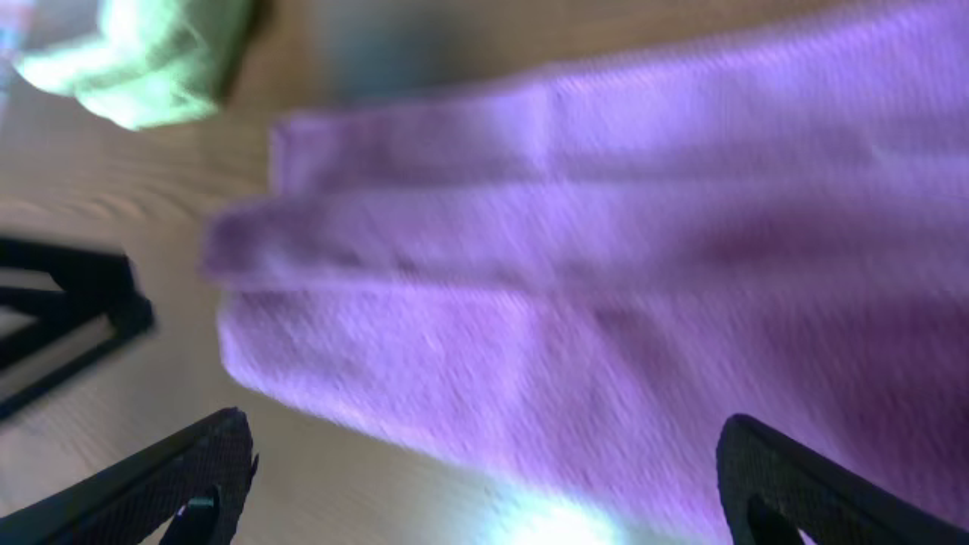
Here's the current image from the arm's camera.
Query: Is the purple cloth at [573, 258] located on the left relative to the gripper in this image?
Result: no
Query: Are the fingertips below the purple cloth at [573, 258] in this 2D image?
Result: yes
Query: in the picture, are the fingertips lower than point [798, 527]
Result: no
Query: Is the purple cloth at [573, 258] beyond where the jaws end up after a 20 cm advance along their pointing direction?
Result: no
